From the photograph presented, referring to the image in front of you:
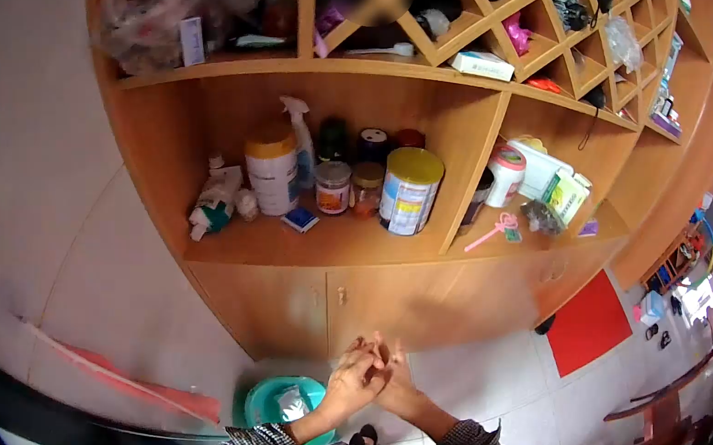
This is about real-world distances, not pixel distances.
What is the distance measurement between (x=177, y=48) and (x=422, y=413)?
0.644 m

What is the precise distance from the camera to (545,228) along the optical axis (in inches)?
28.69

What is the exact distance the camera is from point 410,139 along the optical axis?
0.739m

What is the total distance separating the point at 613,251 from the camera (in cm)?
96.2

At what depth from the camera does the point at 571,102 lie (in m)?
0.383

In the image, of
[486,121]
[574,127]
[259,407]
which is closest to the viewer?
[486,121]

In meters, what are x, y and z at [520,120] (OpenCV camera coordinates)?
(0.529, -0.315, 0.755)

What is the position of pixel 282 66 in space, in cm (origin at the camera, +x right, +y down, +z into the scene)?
(-9.8, -20.0, 31.8)

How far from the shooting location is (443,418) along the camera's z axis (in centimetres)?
35.7

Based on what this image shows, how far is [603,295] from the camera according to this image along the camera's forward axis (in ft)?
6.486

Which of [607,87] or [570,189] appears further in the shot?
[570,189]

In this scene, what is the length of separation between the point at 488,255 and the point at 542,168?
0.350m

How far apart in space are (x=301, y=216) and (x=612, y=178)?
3.066ft

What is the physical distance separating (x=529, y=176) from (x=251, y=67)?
86.4 cm

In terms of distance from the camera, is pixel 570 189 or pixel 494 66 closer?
pixel 494 66

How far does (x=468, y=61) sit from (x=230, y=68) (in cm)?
33.1

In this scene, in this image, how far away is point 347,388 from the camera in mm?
370

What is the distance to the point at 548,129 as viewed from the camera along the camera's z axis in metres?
0.724

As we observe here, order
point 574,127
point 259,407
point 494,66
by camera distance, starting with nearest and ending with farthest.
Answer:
point 494,66, point 574,127, point 259,407

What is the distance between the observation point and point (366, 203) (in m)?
0.712

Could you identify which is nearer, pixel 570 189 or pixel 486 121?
pixel 486 121

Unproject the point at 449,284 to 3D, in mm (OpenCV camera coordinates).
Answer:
(269, 186, 784)

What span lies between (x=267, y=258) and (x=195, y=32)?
0.593 metres
